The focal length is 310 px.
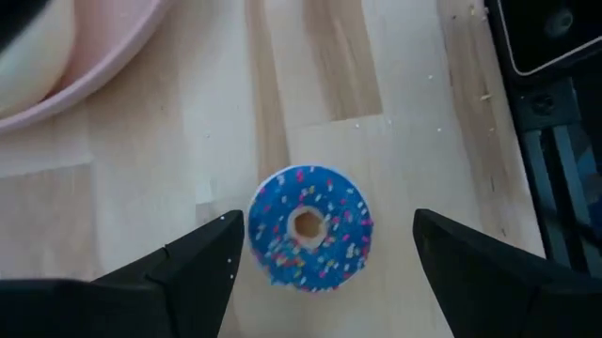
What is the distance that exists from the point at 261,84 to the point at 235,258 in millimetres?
69

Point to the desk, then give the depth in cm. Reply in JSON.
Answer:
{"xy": [395, 85], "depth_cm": 12.3}

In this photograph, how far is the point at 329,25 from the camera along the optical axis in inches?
4.91

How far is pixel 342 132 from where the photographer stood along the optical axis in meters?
0.123

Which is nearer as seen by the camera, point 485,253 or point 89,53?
point 485,253

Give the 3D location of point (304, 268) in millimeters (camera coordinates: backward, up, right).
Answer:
(-110, -34, 0)

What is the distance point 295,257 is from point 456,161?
0.242ft

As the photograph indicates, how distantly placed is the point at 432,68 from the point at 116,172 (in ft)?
0.445

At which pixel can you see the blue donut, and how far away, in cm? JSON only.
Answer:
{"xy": [309, 225], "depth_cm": 11.7}

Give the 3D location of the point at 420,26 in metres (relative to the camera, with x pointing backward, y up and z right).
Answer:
(-0.124, 0.060, 0.048)

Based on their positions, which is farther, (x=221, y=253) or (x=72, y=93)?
(x=72, y=93)

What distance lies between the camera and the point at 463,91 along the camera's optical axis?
0.122 metres

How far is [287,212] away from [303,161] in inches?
0.89

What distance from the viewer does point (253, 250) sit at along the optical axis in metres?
0.110

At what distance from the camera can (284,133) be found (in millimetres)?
123

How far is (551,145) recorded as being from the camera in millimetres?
115

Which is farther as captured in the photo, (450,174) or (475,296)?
(450,174)

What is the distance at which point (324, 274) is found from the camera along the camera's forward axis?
0.110m

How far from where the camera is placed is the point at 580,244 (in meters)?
0.115
